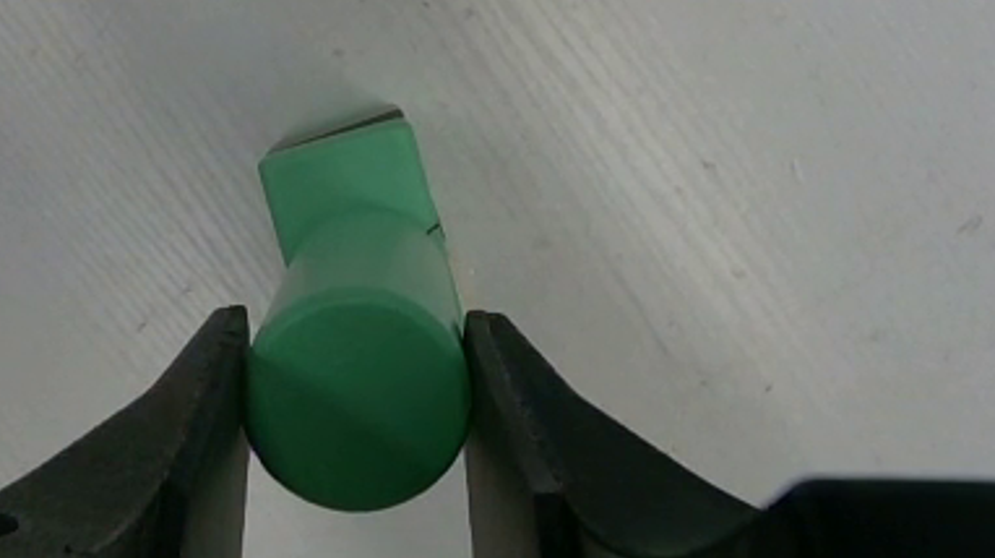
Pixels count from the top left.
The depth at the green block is 5.0 inches.
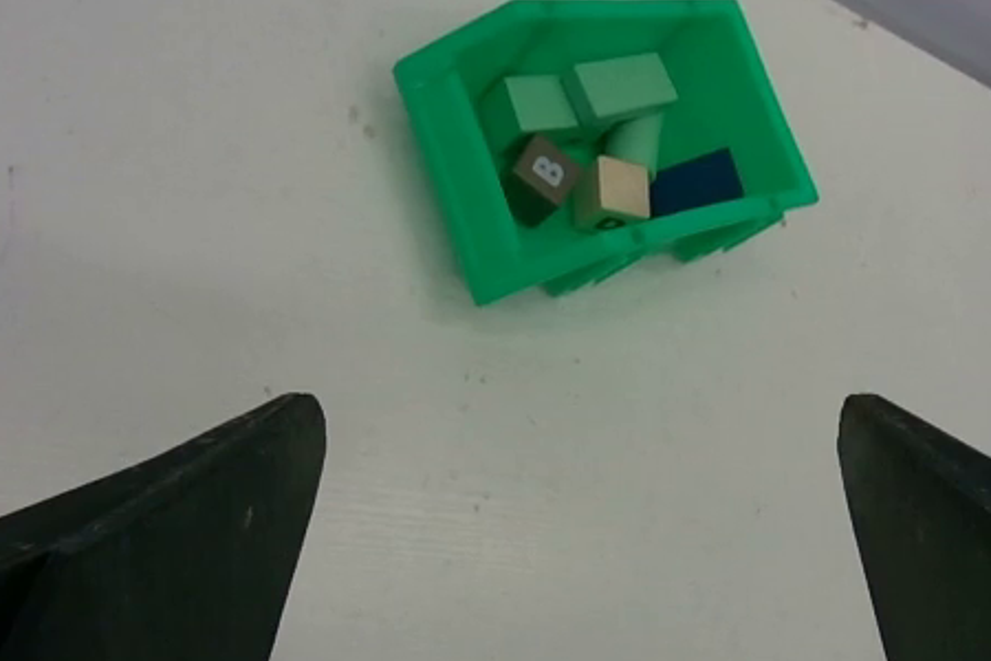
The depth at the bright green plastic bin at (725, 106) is 18.1 inches.
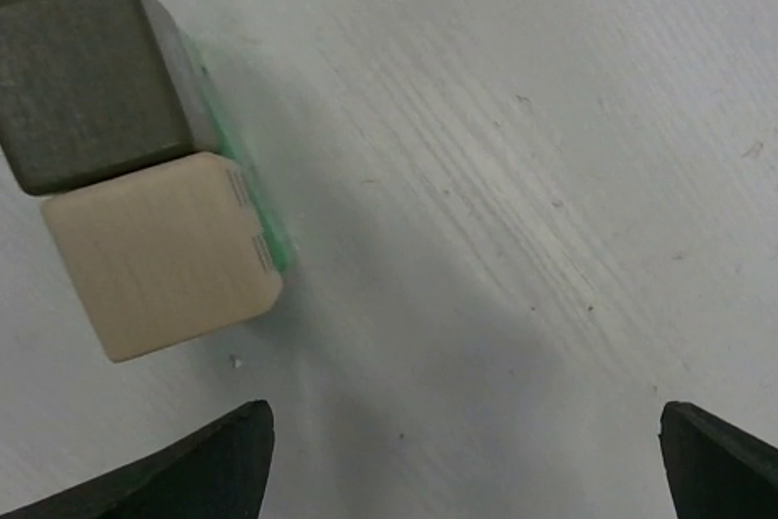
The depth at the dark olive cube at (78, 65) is 4.0 inches.
